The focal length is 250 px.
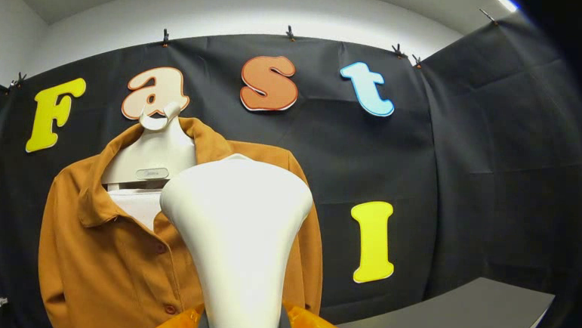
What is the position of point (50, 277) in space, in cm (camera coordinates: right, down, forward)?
(-35.1, 18.2, 19.2)

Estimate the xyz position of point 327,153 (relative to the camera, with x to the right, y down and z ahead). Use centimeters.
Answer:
(12.4, -4.3, 82.0)

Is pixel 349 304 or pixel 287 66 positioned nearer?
pixel 349 304

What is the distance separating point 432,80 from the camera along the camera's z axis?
0.982 meters

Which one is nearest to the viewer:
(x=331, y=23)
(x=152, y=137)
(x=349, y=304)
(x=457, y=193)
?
(x=152, y=137)

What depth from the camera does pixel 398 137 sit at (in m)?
0.898

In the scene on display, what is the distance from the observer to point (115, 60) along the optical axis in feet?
2.404

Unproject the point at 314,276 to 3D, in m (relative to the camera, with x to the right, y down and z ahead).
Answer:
(0.037, 0.171, 0.300)

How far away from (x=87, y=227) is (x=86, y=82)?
0.837 metres

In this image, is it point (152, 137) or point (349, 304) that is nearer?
point (152, 137)

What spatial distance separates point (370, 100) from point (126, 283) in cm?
95.6

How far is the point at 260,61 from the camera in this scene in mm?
846

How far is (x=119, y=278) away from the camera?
235 millimetres

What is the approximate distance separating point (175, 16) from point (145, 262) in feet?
4.061

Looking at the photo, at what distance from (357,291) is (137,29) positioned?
157.4 centimetres

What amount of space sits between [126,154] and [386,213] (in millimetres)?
812

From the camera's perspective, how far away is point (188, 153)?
0.323 meters

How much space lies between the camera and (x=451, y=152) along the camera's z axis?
2.878 feet

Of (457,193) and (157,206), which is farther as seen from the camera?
(457,193)

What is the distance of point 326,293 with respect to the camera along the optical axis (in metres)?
0.718

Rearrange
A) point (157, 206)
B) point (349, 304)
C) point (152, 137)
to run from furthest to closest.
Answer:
point (349, 304) > point (152, 137) > point (157, 206)

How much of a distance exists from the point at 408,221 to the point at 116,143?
3.039 ft

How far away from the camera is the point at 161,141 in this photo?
1.062 feet
